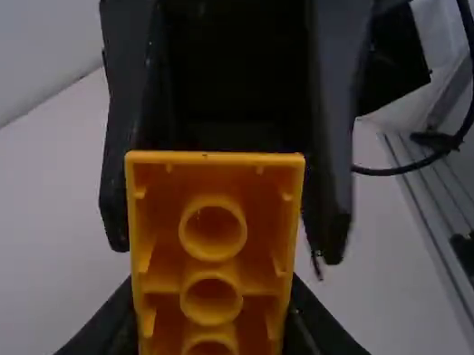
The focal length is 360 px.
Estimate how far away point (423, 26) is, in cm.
19.6
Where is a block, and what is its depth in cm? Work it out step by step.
Position in the image: (213, 183)
Opposite edges: (130, 262), (293, 262)
Span in pixels = 293 − 130 = 163 px
Actual span ≈ 3.2 cm
Depth = focal length × actual span ÷ span in pixels = 360 × 3.2 ÷ 163 = 7.1 cm
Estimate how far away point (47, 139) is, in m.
0.536
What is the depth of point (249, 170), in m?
0.064
